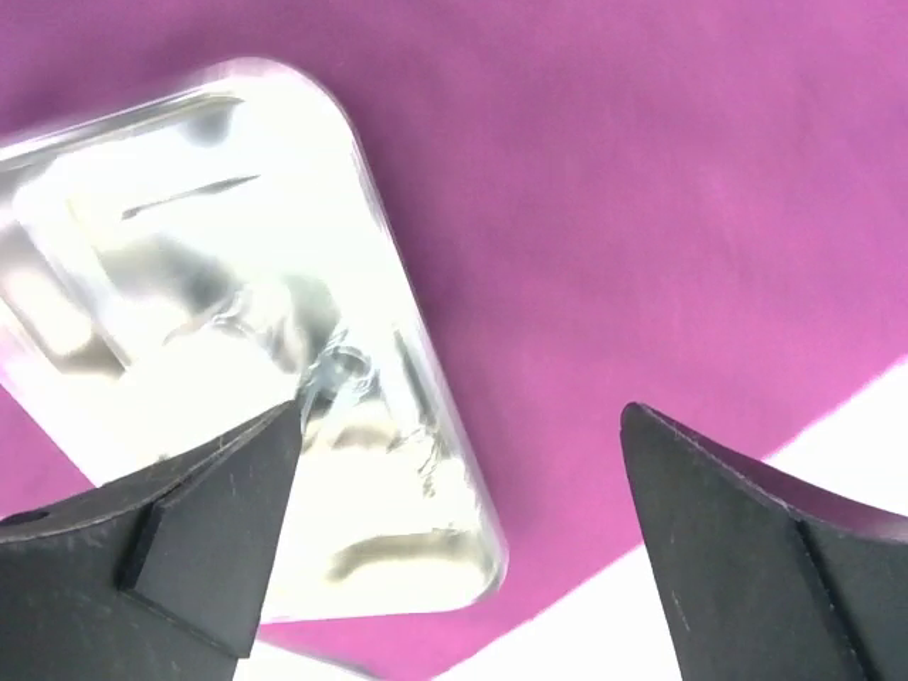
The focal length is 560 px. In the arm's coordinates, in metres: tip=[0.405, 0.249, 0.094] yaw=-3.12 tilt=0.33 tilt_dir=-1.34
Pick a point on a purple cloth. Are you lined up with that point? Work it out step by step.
Purple cloth: pixel (647, 197)
Going straight down, the gripper lands at: (477, 280)
Error right in the image ≈ 0.060 m
Error up in the image ≈ 0.036 m
Image right, in the arm's axes = (cos(yaw), sin(yaw)) = (cos(-3.12), sin(-3.12)) = (-1.000, -0.022)
Image up, in the arm's axes = (-sin(yaw), cos(yaw)) = (0.022, -1.000)
Move = error right * image right + error up * image up = 0.060 * (-1.000, -0.022) + 0.036 * (0.022, -1.000) = (-0.059, -0.037) m
Goal = tip + move = (0.405, 0.249) + (-0.059, -0.037) = (0.346, 0.212) m
Distance to move = sqrt((-0.059)^2 + (-0.037)^2) = 0.070 m
Lined up (within 0.02 m)? 0.070 >= 0.02, so no
